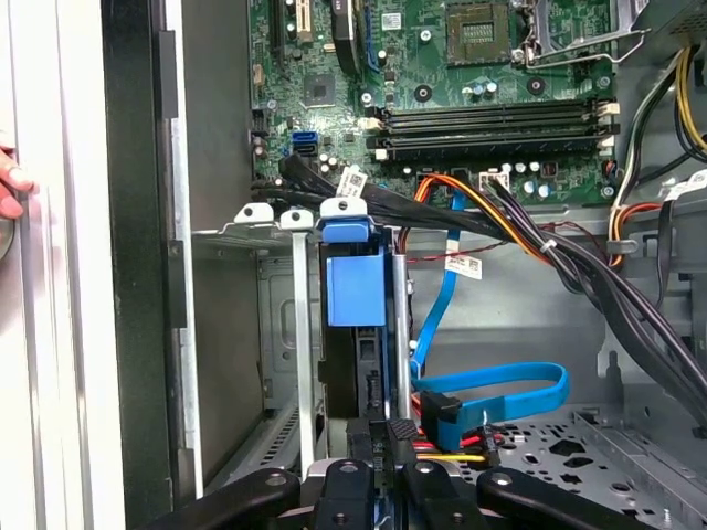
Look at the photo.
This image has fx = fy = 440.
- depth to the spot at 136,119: 15 cm
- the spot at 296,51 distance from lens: 30 cm
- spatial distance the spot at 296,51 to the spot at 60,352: 30 cm
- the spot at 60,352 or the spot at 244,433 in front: the spot at 244,433
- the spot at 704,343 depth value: 27 cm
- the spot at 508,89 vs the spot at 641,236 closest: the spot at 641,236
